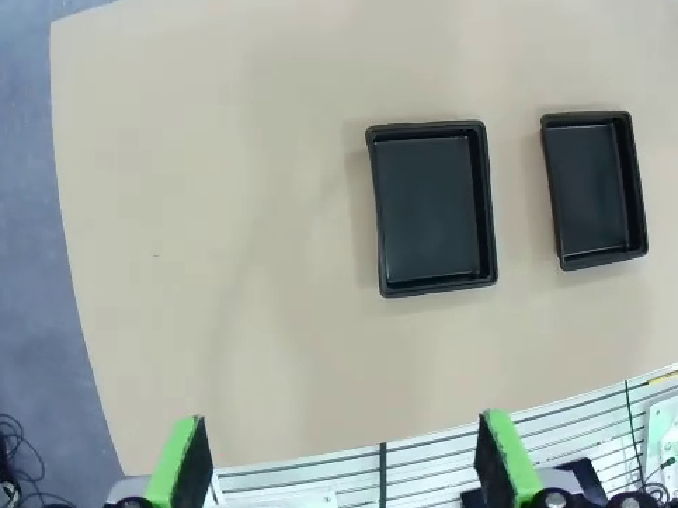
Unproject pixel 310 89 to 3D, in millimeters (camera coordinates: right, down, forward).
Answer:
(-32, -190, 561)

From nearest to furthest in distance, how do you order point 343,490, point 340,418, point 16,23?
point 340,418 < point 343,490 < point 16,23

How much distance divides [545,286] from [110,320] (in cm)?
53.9

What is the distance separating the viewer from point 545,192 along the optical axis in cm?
59.2

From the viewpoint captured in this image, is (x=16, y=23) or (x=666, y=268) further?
(x=16, y=23)

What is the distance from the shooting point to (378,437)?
1.970ft

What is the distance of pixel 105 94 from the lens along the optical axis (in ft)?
1.780

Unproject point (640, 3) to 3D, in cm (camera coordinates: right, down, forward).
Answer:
(43.8, -36.9, 58.0)

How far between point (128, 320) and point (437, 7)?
533 mm

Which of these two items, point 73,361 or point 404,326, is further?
point 73,361

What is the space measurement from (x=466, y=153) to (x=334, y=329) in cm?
25.9

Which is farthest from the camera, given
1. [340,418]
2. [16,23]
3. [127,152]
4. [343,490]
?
[16,23]

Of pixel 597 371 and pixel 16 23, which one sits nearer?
pixel 597 371

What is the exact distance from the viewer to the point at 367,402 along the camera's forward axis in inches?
23.44

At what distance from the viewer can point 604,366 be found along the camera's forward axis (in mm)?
617

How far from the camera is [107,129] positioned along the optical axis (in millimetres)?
546

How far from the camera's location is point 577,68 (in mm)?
581

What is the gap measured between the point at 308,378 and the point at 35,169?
127.3cm

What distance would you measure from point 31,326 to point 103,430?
0.414 meters

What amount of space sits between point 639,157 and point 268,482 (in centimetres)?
72.6

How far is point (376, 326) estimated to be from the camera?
589 millimetres

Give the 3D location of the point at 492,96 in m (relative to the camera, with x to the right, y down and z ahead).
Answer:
(0.185, -0.193, 0.576)

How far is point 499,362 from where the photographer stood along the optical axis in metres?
0.605
